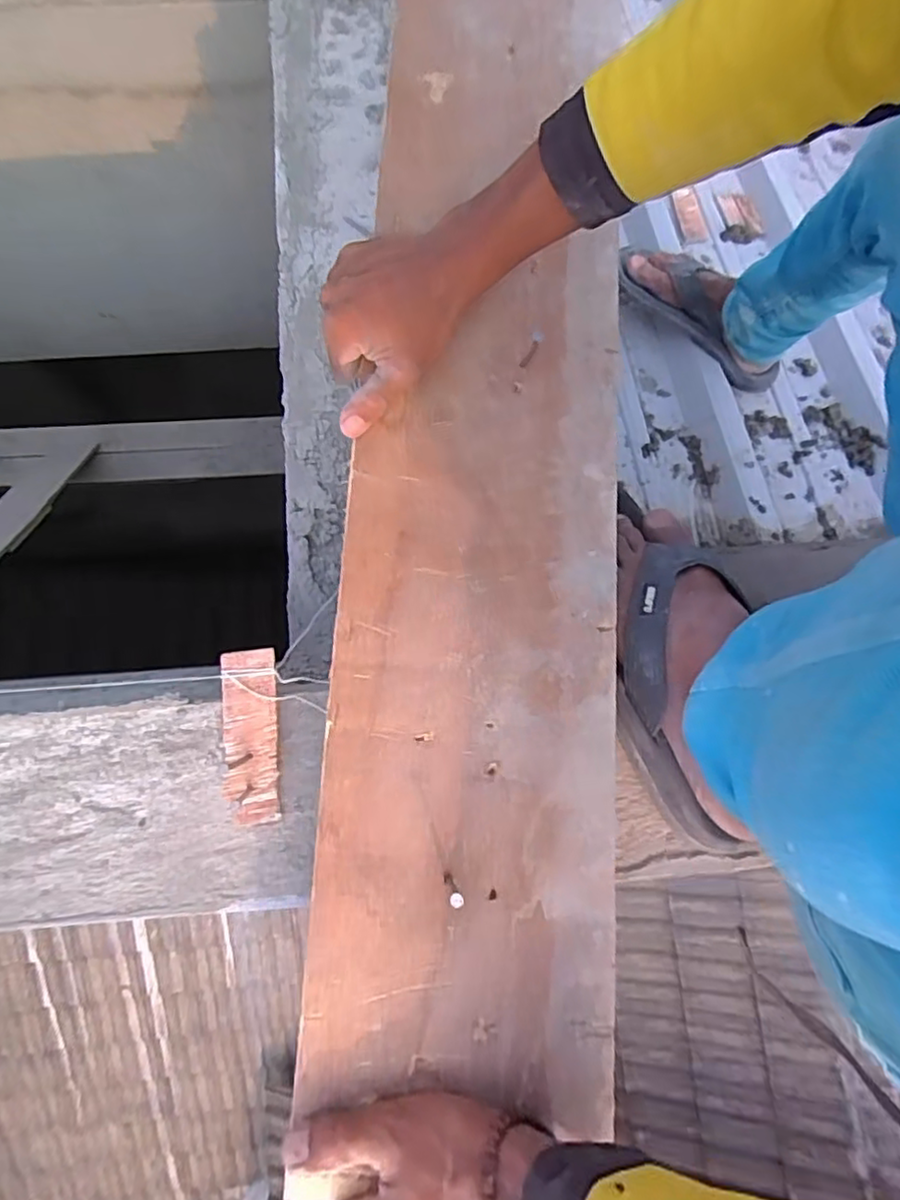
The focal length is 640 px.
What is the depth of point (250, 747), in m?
0.444
